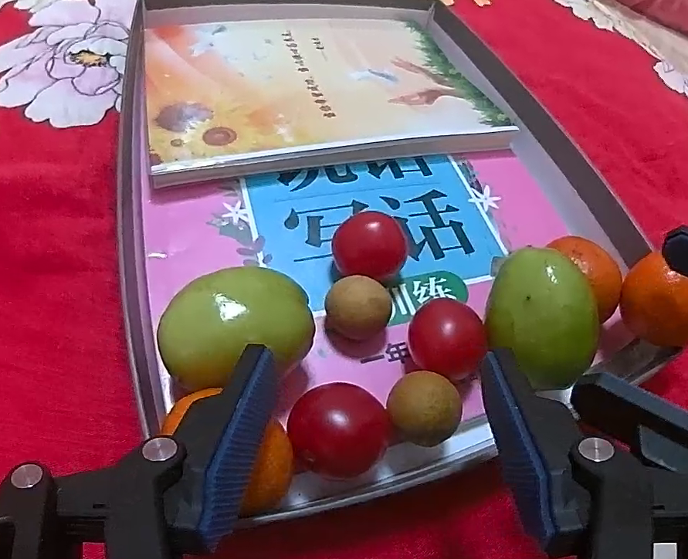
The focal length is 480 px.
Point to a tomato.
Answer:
(336,429)

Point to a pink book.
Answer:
(393, 214)

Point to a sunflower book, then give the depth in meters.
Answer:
(309, 84), 0.250 meters

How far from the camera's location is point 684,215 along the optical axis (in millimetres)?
266

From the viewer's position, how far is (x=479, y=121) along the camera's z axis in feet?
0.829

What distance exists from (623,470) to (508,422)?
0.029 meters

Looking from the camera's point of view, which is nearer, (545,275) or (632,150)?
(545,275)

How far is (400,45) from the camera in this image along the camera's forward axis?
297 millimetres

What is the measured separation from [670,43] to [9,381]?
2.528 ft

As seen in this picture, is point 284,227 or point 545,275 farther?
point 284,227

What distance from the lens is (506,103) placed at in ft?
0.895

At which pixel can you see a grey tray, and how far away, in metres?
(127,199), 0.170 metres

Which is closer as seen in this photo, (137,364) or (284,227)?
(137,364)

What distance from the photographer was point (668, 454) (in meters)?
0.088

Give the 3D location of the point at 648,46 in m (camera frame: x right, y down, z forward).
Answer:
(0.341, -0.257, 0.408)

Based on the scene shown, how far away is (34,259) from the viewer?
171 millimetres

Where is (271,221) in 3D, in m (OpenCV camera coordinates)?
(-0.031, -0.024, 0.202)

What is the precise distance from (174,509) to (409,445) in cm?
10.4

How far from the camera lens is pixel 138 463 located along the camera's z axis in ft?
0.247

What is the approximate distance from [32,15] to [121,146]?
20.4 centimetres

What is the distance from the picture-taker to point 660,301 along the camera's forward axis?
0.158m
